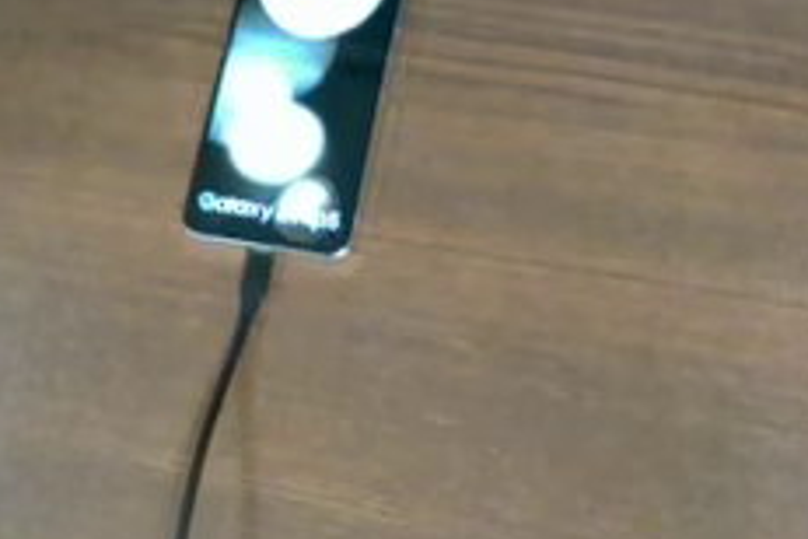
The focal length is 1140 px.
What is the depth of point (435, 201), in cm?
44.9
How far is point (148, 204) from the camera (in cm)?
47.7
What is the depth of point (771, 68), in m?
0.432
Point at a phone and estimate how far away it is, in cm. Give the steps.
Position in the image: (281, 159)
Edge pixels: (227, 41), (381, 74)
Apparent size = √((381 − 227)² + (74 − 41)²) = 157 px
True size ≈ 6.9 cm
Distance = focal length × true size / apparent size = 1140 × 6.9 / 157 = 50.1 cm
